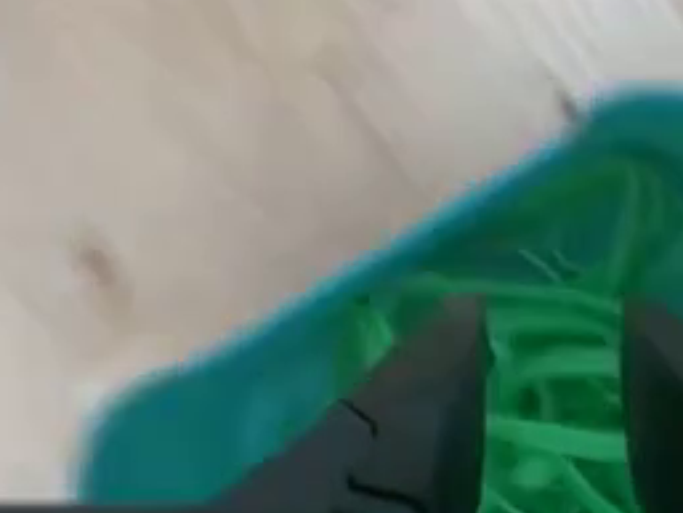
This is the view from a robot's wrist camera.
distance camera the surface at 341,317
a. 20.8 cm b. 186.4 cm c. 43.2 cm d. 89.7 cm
a. 20.8 cm
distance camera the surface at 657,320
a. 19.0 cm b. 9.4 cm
b. 9.4 cm
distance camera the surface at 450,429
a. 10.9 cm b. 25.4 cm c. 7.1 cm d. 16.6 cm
c. 7.1 cm
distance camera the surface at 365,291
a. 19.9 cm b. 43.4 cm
a. 19.9 cm
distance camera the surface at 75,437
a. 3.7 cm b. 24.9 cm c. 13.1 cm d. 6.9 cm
b. 24.9 cm
